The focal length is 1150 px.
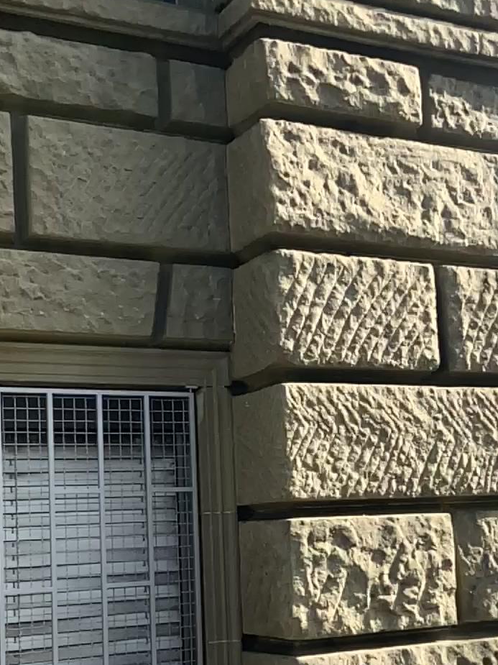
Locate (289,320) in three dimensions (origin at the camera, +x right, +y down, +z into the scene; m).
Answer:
(0.15, -0.04, 4.34)

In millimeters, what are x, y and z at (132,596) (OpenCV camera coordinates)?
(-454, 1023, 4422)

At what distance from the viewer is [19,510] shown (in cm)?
431

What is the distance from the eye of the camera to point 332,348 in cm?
440

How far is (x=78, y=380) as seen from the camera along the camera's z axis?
14.4ft

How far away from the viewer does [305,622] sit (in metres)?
4.14

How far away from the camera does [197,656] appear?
444cm

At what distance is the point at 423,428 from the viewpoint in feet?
14.8

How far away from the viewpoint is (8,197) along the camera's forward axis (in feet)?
14.1

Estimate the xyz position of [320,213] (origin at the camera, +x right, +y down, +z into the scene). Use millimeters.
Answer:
(279, -455, 4481)

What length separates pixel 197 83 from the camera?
4.73 metres

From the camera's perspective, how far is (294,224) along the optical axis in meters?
4.41
